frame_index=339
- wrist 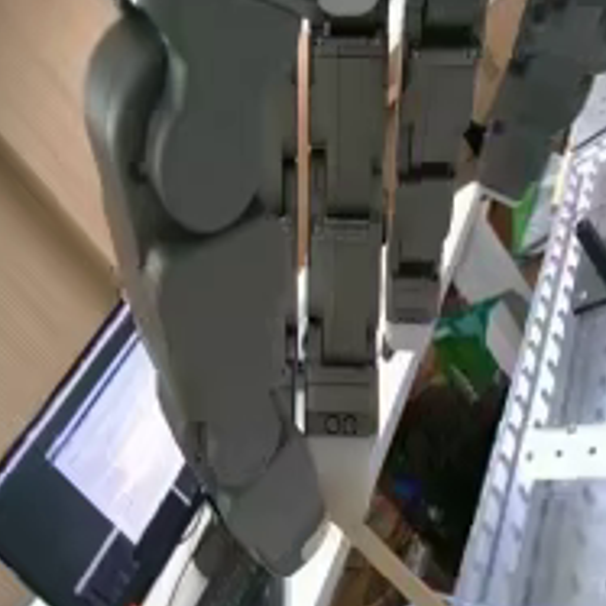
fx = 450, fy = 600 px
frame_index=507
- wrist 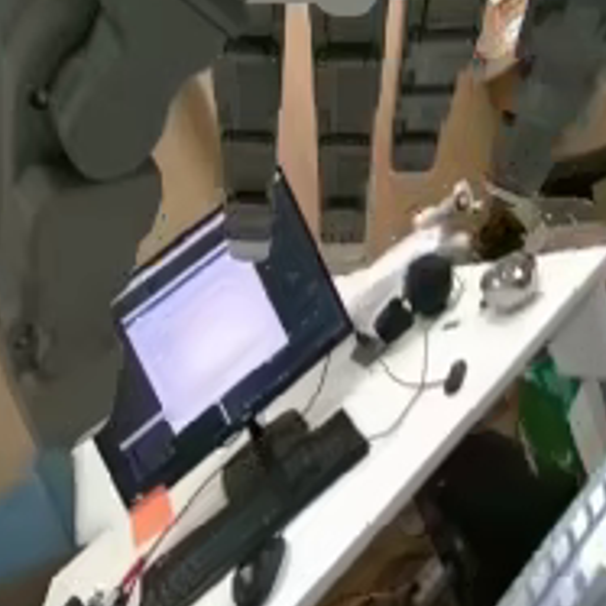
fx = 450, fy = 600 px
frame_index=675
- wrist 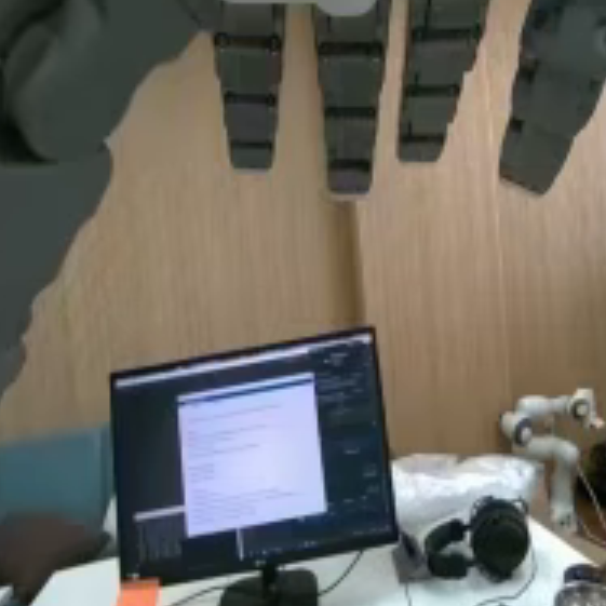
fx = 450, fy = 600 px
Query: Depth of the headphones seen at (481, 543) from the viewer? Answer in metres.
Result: 0.86
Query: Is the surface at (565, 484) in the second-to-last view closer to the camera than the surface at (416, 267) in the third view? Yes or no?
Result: Yes.
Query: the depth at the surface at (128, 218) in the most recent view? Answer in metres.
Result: 2.54
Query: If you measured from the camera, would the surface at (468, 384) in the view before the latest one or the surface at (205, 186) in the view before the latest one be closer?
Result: surface at (468, 384) in the view before the latest one
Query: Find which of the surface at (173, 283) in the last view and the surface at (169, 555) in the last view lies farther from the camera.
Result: surface at (173, 283) in the last view
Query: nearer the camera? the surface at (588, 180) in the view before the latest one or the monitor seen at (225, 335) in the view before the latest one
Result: monitor seen at (225, 335) in the view before the latest one
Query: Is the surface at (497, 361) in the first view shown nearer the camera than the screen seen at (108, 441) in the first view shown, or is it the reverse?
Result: screen seen at (108, 441) in the first view shown
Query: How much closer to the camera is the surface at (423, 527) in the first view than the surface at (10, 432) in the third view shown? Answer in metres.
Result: 1.21
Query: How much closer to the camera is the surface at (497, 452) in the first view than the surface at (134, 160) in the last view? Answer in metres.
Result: 2.18
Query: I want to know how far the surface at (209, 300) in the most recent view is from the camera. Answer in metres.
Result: 2.57
